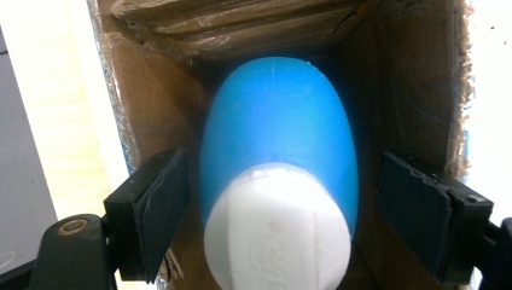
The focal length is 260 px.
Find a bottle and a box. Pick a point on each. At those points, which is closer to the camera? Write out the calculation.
Bottle: pixel (296, 216), depth ≈ 4.9 cm
Box: pixel (390, 58), depth ≈ 10.6 cm
Comparison: 4.9 < 10.6
Answer: bottle
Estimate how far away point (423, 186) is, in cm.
7.0
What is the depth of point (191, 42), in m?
0.13
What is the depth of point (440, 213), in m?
0.06
